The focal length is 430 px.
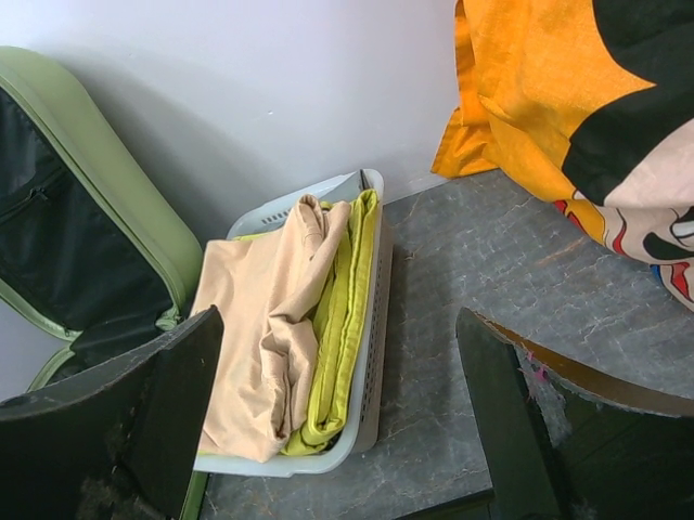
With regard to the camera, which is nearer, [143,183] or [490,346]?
[490,346]

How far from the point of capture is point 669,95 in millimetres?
242

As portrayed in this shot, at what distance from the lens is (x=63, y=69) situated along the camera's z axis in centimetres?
49.8

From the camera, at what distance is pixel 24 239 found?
0.63m

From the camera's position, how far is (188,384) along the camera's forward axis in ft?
0.38

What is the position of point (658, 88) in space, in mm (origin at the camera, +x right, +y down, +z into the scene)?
(184, -101, 245)

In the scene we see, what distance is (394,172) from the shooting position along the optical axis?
2.018ft

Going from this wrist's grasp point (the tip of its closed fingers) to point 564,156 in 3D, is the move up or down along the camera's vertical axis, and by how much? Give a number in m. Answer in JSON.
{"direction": "up", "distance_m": 0.104}

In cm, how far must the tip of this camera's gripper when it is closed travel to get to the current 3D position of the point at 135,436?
7.6

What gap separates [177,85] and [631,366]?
0.58m

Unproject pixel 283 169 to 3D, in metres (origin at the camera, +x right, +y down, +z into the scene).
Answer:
(-0.092, -0.137, 0.634)

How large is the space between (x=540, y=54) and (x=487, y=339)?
0.911ft

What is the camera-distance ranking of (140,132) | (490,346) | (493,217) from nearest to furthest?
(490,346), (493,217), (140,132)

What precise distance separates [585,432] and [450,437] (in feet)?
1.20

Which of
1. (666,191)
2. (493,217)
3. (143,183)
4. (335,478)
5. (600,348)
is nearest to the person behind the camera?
(666,191)

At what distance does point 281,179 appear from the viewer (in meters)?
0.65

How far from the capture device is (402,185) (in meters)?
0.62

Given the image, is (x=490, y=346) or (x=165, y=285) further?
(x=165, y=285)

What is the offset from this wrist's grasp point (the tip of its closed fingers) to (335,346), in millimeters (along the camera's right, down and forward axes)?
(-6, 55, 228)

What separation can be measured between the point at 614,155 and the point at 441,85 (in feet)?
0.87

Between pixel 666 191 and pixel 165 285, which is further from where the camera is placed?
pixel 165 285

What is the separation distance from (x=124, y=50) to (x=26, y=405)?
560 millimetres

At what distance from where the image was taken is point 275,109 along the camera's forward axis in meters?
0.55

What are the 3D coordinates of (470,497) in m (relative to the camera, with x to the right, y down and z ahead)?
(0.066, 0.125, 0.222)

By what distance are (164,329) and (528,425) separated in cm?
58.7

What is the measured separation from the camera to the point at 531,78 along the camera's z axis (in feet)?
1.04

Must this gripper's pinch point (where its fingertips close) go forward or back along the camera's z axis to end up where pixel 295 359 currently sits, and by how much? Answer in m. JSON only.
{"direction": "forward", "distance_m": 0.213}
